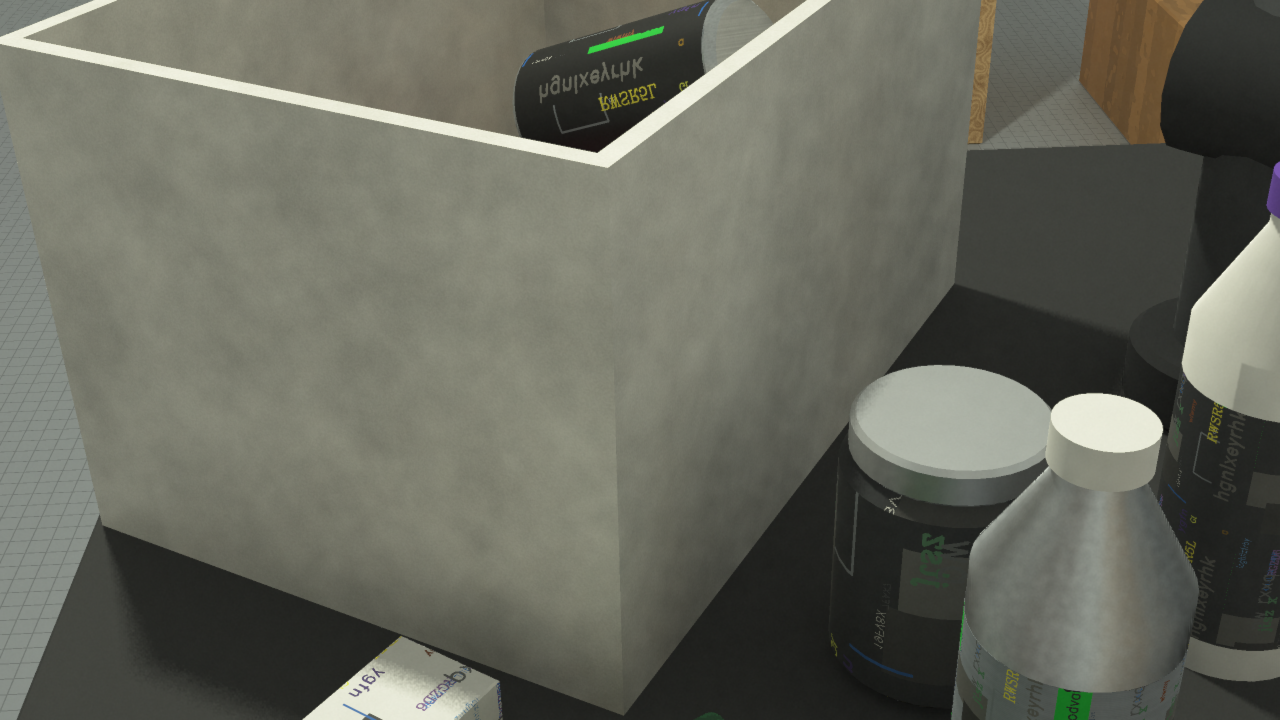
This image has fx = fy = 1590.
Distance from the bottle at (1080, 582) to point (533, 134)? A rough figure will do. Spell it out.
Four hundred four millimetres.

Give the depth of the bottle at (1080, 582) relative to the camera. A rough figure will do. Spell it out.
Four hundred thirty-eight millimetres.

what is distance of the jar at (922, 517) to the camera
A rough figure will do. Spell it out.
Five hundred forty-one millimetres.

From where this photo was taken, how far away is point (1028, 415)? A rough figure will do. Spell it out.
Five hundred sixty millimetres.

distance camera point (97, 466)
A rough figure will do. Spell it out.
Six hundred seventy-five millimetres.

